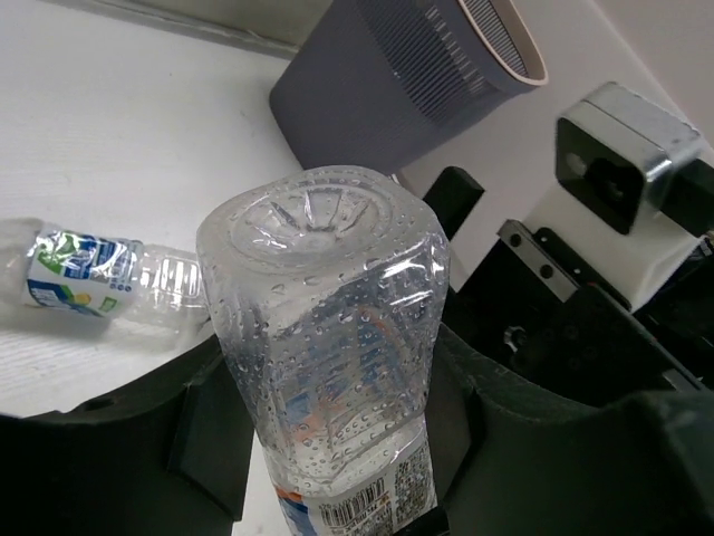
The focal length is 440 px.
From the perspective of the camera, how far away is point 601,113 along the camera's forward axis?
153mm

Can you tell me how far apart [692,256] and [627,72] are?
1.908 feet

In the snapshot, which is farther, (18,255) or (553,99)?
(553,99)

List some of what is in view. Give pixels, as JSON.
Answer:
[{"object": "clear bottle", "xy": [324, 289]}]

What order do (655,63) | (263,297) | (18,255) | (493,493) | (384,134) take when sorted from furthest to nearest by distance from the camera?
(655,63)
(384,134)
(18,255)
(263,297)
(493,493)

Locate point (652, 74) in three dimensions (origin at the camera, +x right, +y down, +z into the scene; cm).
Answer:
(43.1, -29.5, 63.7)

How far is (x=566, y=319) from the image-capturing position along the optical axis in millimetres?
172

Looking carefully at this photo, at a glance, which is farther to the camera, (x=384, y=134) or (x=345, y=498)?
(x=384, y=134)

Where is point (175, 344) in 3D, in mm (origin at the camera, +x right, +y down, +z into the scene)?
(-176, 67, 414)

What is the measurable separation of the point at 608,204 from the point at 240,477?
0.157 m

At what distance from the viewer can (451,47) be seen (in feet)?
1.485

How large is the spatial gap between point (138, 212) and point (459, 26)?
37.3cm

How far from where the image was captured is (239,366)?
106 millimetres

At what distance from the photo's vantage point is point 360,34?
1.675 feet

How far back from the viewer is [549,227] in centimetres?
19.1

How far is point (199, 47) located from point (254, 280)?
0.606 meters

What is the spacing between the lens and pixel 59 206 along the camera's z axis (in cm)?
38.8

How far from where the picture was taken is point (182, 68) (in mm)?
549
